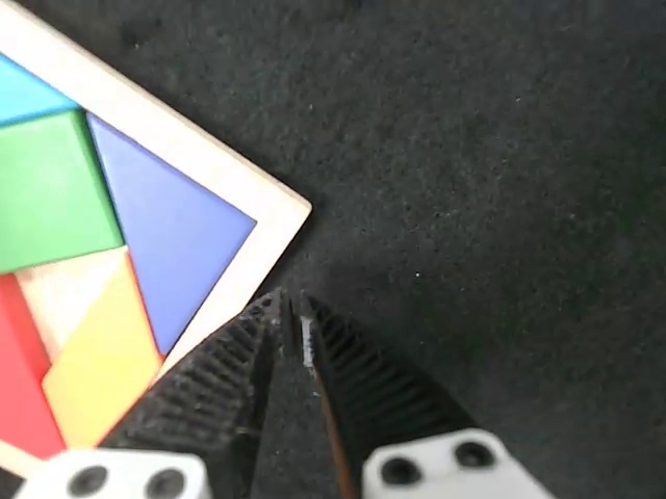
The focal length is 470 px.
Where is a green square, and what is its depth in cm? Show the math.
Position in the image: (56, 208)
Edges: (30, 121), (62, 259)
Size in pixels = sqrt((62 - 30)^2 + (259 - 121)^2) = 142 px
Physical size ≈ 3.5 cm
Distance from the camera = focal length * physical size / size in pixels = 470 * 3.5 / 142 = 11.6 cm
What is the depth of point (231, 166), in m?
0.118
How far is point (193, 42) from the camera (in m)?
0.117
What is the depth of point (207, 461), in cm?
7.7
